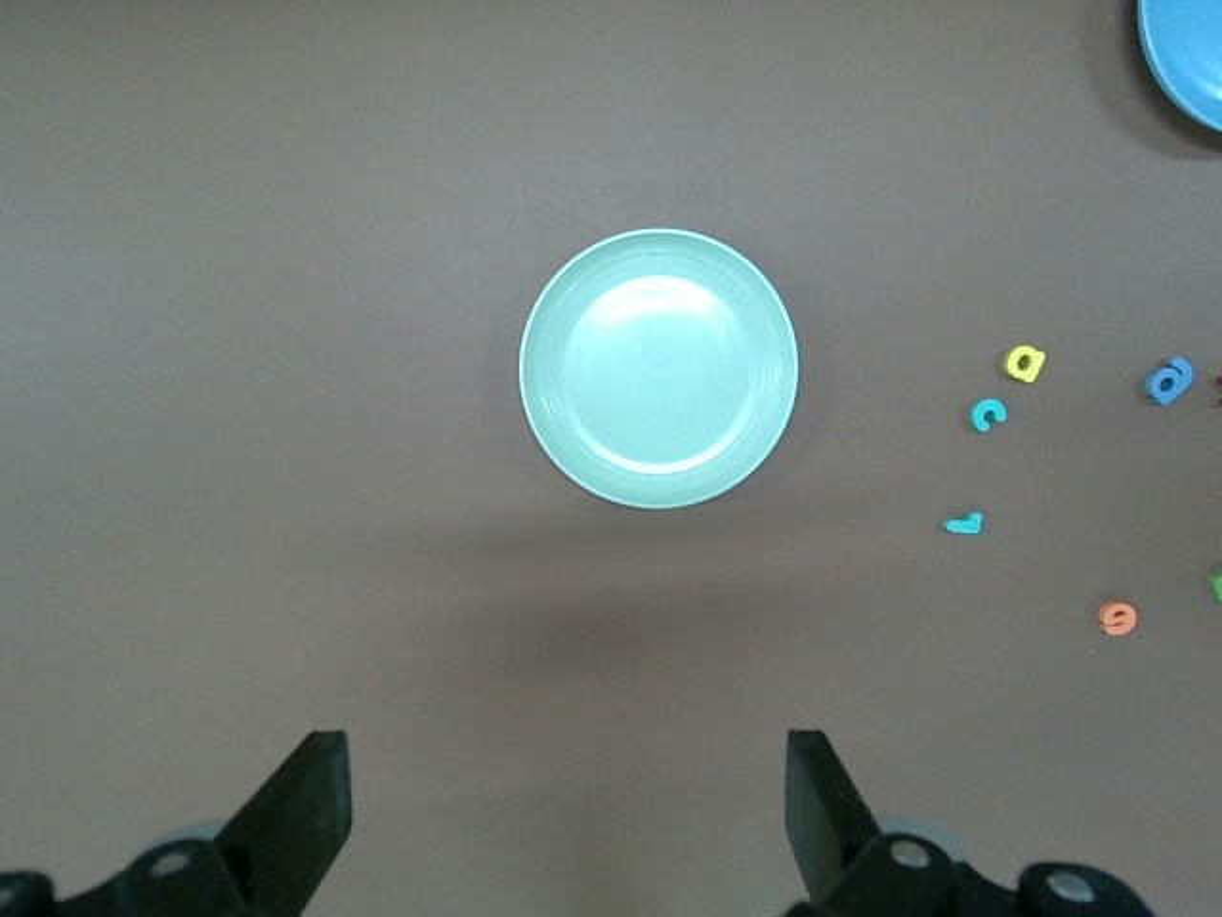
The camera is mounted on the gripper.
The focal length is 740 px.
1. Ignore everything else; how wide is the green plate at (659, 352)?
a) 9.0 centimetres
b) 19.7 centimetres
b)
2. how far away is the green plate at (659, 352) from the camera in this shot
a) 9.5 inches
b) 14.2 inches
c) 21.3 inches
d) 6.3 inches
c)
